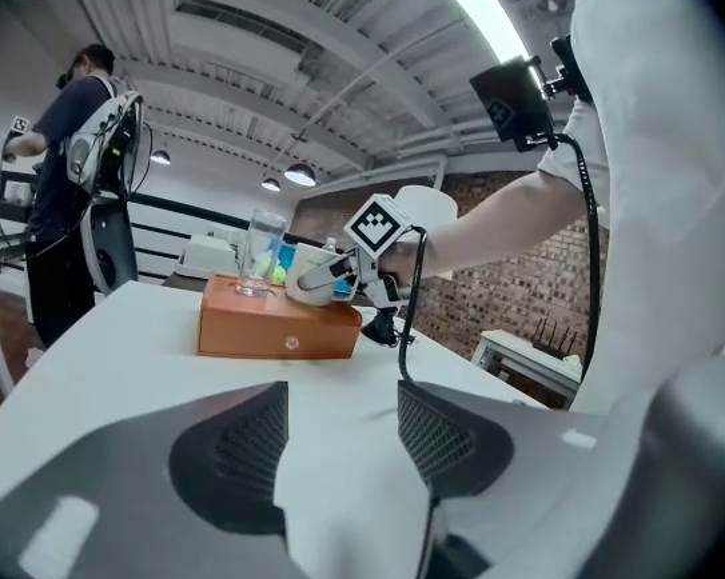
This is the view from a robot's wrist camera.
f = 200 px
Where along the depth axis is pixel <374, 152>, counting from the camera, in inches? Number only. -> 139.1
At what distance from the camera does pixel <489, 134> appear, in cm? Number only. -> 166.6
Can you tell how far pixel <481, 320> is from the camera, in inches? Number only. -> 77.0
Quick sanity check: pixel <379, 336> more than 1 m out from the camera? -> no
